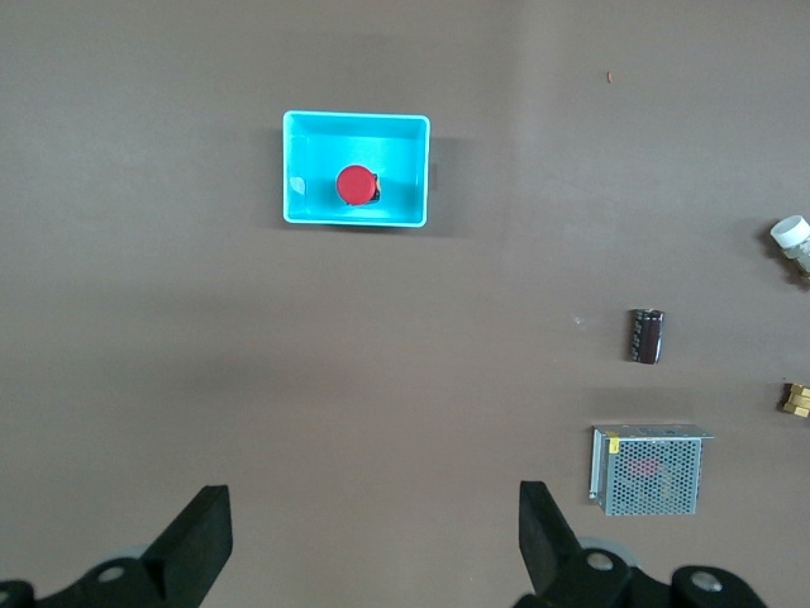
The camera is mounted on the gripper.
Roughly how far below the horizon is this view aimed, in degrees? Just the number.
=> 82
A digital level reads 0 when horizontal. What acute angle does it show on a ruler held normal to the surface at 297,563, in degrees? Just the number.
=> 90
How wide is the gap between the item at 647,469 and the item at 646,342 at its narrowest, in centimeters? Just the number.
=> 7.8
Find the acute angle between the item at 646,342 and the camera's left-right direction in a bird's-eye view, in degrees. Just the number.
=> 87
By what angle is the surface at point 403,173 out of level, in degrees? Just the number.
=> 2
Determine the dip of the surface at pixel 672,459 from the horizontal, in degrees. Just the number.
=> 2
